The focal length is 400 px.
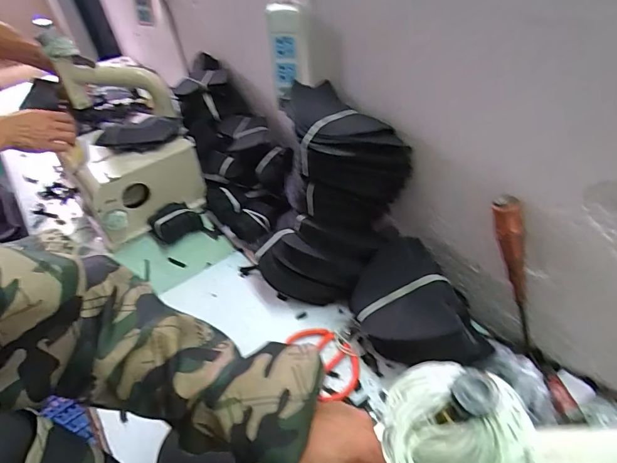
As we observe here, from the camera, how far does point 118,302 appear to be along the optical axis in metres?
0.321

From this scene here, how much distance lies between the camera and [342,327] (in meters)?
0.636

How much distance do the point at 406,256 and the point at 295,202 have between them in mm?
191

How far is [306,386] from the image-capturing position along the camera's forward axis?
0.316 meters

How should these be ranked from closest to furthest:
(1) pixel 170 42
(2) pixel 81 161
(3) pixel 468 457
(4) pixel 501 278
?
(3) pixel 468 457
(4) pixel 501 278
(2) pixel 81 161
(1) pixel 170 42

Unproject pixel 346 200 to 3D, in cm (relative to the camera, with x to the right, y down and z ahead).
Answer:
(5.8, -4.8, 60.8)

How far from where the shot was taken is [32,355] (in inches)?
11.00

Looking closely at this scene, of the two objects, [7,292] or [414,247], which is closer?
[7,292]

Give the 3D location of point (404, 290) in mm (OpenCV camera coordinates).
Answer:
(134, 82, 551)

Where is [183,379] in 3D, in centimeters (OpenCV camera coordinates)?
(-9.7, 11.4, 30.6)

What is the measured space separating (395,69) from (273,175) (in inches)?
12.90

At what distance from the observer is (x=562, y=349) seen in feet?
1.717

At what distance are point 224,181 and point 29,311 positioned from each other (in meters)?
0.630

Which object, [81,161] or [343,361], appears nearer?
[343,361]

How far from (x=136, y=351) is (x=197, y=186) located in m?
0.581

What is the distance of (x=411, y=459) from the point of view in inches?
7.83

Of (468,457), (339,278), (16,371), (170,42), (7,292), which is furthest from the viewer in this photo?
(170,42)

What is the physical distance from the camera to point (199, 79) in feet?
2.932

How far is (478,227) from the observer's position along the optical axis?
1.794 feet

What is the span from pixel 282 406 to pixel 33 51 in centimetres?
92.1

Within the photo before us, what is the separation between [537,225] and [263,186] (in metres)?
0.560

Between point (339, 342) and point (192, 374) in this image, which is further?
point (339, 342)

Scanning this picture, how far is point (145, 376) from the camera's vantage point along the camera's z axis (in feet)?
1.013
